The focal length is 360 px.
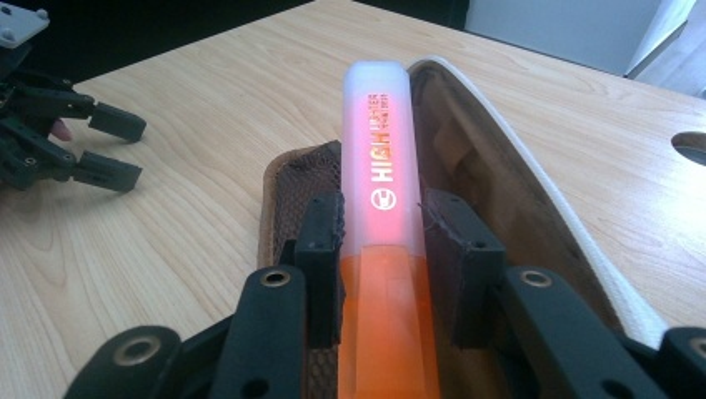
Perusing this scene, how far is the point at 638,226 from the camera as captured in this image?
0.785ft

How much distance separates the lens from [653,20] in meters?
1.35

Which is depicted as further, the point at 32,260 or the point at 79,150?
the point at 79,150

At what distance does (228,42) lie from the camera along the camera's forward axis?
0.50m

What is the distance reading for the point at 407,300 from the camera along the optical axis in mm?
82

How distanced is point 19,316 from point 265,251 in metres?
0.16

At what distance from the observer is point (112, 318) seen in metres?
0.21

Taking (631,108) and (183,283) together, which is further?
(631,108)

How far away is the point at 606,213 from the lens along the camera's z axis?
9.80 inches

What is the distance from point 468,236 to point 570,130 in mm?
301

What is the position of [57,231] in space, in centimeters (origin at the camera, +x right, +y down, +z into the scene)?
(-21.5, 2.4, 26.2)

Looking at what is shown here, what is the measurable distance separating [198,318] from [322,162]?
0.381 ft

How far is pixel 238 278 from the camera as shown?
227 mm

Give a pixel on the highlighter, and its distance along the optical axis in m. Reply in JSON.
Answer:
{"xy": [378, 175], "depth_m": 0.102}

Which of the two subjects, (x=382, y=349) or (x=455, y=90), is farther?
(x=455, y=90)

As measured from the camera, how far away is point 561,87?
1.221ft

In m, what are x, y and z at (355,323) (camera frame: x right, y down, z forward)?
(0.001, 0.028, 0.080)

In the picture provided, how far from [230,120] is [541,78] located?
32.8cm
